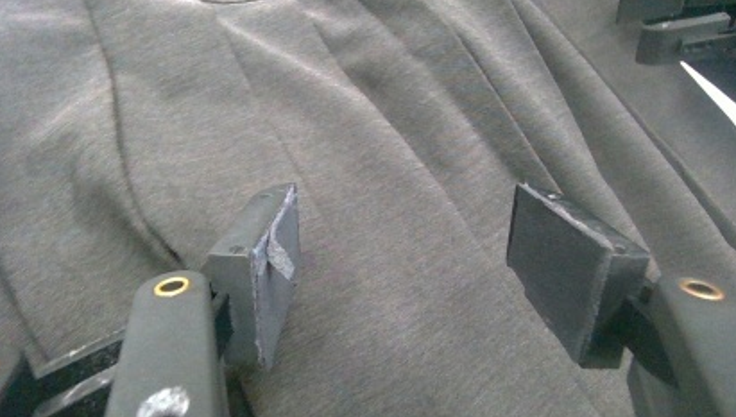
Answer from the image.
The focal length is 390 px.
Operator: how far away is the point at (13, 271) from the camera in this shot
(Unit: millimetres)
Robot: ~133 millimetres
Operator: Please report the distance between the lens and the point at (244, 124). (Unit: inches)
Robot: ~6.7 inches
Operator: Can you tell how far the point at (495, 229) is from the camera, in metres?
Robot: ~0.174 metres
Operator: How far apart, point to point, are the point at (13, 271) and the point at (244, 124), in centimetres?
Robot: ~9.8 centimetres
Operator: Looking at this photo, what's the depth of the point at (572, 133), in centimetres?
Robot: ~20.5 centimetres
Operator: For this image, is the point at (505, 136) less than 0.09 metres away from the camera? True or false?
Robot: false
